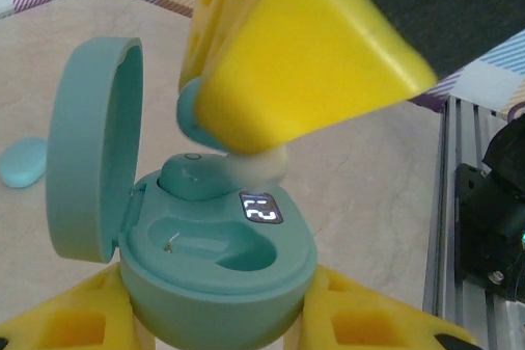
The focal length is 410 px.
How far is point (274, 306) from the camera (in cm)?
6.6
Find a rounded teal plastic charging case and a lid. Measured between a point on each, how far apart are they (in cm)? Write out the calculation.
Rounded teal plastic charging case: at (216, 279), depth ≈ 6.4 cm
Lid: at (95, 115), depth ≈ 5.9 cm
Difference across the image ≈ 3.1 cm
Depth difference = 6.4 - 5.9 = 0.5 cm
Distance = √(difference across the image² + depth difference²) = √(3.1² + 0.5²) = 3.1 cm
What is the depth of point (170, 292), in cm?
6.4
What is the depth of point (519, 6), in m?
0.061
